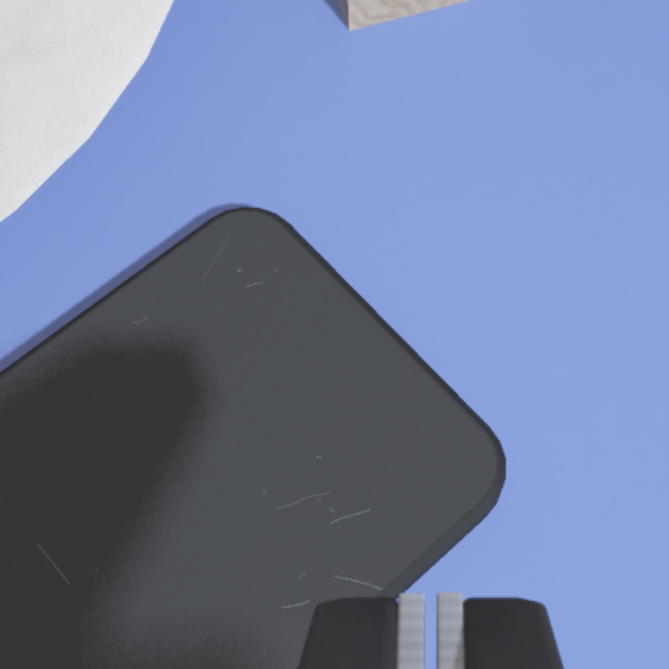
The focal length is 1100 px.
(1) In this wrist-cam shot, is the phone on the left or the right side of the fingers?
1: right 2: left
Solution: 2
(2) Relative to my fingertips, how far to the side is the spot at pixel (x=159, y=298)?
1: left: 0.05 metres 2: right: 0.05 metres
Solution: 1
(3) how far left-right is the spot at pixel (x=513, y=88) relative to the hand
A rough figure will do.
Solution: Right: 0.02 metres
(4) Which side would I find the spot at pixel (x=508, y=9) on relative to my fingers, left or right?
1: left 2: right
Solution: 2
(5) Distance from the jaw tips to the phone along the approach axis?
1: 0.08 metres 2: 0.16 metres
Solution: 1
